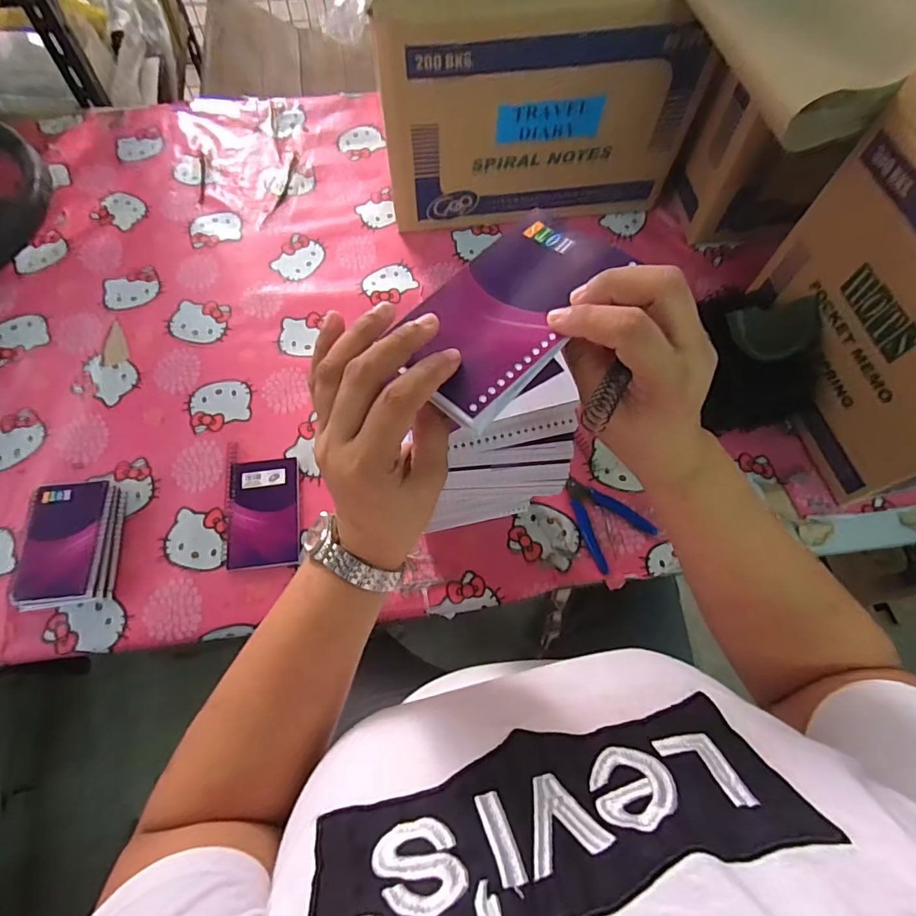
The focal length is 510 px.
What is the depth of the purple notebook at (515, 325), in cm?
27.4
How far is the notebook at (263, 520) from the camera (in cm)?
59.9
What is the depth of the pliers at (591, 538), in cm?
60.3
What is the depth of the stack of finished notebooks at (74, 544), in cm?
57.5
